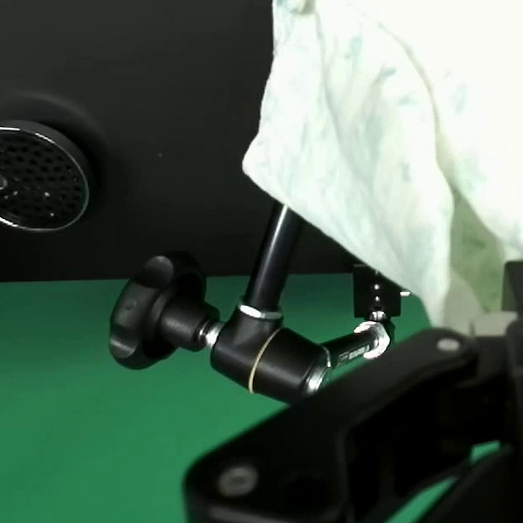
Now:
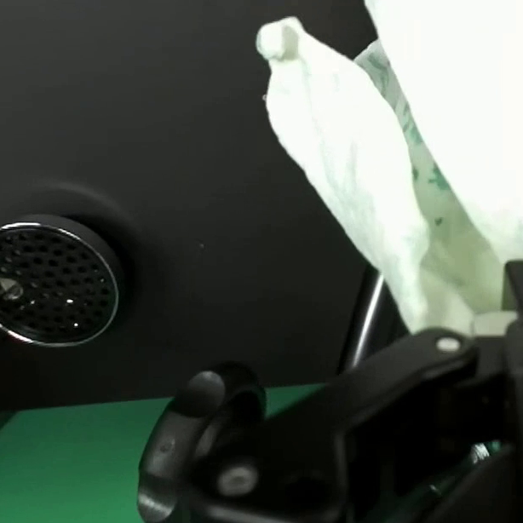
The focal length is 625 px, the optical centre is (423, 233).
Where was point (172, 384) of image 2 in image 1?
[133, 268]
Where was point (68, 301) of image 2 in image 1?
[46, 194]
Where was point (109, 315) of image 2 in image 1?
[81, 208]
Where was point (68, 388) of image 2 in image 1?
[44, 266]
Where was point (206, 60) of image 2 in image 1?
out of view
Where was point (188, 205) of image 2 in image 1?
[148, 120]
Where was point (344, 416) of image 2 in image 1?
on the gripper
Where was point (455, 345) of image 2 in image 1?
on the gripper
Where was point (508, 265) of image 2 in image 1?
moved
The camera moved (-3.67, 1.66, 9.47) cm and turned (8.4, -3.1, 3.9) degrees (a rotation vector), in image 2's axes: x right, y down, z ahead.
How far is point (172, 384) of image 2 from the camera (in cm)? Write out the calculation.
Same point in image 1: (133, 268)
Lens distortion: small
With the camera's turn undone = (133, 268) rotated by (-8.4, 3.1, -3.9) degrees = (174, 378)
Disparity in y = 378 − 384 = -6 px, too small to triangulate
Estimated depth ≈ 47.4 cm
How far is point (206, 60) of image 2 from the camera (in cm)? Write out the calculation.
Same point in image 1: out of view, so can't triangulate
Estimated depth ≈ 37.7 cm
